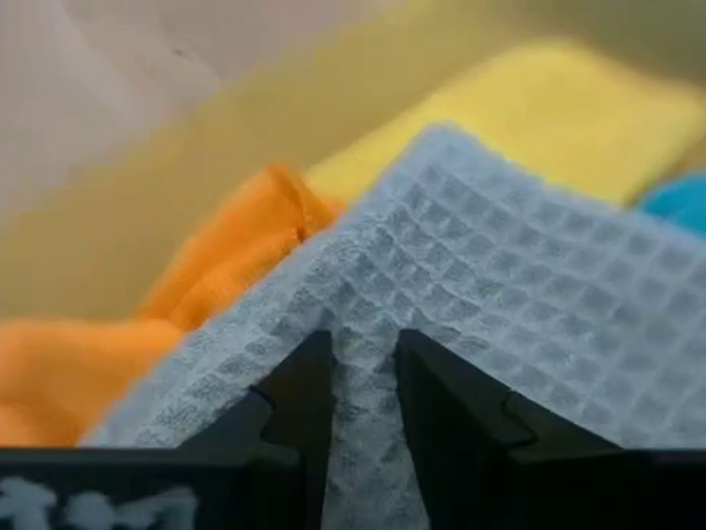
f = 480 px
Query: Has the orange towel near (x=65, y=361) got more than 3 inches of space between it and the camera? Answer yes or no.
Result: yes
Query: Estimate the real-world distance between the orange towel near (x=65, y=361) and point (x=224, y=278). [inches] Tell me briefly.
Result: Close to 1.8 inches.
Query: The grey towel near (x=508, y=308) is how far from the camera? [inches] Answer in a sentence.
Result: I'd estimate 4.7 inches.
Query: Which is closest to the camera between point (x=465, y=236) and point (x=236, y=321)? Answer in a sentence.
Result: Point (x=236, y=321) is closer.
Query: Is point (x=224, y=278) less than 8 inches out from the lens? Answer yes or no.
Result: yes
